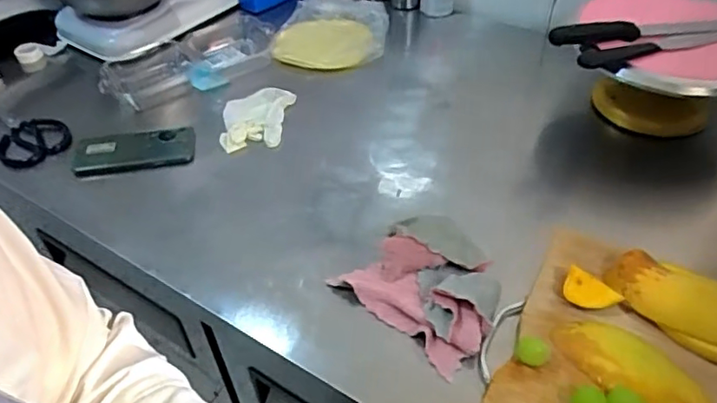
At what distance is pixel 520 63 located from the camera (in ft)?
3.398

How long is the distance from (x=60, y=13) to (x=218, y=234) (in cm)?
63.1

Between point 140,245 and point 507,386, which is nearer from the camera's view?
point 507,386

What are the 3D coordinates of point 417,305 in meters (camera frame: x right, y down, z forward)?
(0.065, 0.113, 0.617)

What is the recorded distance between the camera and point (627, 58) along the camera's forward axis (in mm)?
732

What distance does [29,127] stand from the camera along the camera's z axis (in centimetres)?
86.7

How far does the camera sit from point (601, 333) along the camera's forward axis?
1.832 feet

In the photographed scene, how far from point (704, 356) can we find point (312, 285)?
40.7 centimetres

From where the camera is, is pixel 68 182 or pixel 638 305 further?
pixel 68 182

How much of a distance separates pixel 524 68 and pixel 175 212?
66.0 centimetres

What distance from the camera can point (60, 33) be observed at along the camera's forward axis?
3.388 ft

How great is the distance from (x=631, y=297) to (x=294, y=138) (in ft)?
1.638

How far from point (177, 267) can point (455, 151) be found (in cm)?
42.0

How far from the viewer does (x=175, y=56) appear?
3.162 ft

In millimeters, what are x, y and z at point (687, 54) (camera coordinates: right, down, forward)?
(439, -197, 757)

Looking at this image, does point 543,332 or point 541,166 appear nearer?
point 543,332

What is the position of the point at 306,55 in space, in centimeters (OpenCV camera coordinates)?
(-9.0, -25.5, 98.9)

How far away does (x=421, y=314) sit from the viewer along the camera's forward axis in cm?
60.3

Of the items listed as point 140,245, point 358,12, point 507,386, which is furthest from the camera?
point 358,12

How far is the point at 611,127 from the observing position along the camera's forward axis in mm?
862

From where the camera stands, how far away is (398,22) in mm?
1114

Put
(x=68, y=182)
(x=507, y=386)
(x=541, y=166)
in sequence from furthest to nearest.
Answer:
(x=541, y=166)
(x=68, y=182)
(x=507, y=386)

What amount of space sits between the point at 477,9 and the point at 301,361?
777 millimetres
